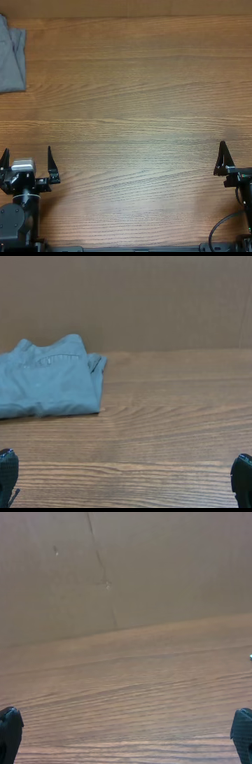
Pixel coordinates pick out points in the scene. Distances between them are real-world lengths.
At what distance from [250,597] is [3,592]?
2.143 feet

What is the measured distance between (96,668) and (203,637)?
25.1 centimetres

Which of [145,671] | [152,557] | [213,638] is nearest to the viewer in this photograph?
[145,671]

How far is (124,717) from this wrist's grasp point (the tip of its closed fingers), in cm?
26.7

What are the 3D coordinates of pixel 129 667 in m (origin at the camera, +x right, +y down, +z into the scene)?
(0.007, 0.061, 0.468)

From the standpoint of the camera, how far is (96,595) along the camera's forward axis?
60.2cm

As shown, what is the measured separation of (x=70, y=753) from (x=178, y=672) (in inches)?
8.93

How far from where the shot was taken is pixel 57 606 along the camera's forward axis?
62.4cm

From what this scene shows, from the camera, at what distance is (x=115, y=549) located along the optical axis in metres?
0.543

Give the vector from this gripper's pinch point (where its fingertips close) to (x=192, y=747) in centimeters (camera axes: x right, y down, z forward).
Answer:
(8.2, 10.2, 18.5)

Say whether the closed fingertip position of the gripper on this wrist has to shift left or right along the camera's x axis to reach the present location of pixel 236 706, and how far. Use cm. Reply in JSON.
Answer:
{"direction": "right", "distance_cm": 15.8}

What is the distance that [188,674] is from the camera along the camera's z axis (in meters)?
0.408

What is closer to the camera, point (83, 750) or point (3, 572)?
point (83, 750)

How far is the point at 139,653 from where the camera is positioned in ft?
1.670

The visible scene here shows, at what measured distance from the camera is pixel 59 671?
51.0 centimetres

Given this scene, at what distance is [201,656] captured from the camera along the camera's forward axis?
0.449 meters

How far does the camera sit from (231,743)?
27.3 centimetres

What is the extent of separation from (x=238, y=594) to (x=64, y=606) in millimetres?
457

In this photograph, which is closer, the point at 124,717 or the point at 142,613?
the point at 124,717

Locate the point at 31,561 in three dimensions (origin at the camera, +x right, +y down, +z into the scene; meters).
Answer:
(-0.237, -0.193, 0.570)

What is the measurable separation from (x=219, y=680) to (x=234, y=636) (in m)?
0.157

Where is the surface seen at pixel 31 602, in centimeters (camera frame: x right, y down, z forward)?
(-25.8, -9.9, 62.3)

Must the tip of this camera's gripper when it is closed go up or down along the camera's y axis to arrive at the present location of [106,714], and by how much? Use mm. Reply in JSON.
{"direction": "down", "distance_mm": 87}

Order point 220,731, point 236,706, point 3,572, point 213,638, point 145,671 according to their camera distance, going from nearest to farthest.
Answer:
point 220,731 < point 236,706 < point 145,671 < point 213,638 < point 3,572

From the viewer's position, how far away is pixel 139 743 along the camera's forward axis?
301 millimetres

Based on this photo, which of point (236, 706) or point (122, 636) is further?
point (122, 636)

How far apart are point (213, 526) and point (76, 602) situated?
382 mm
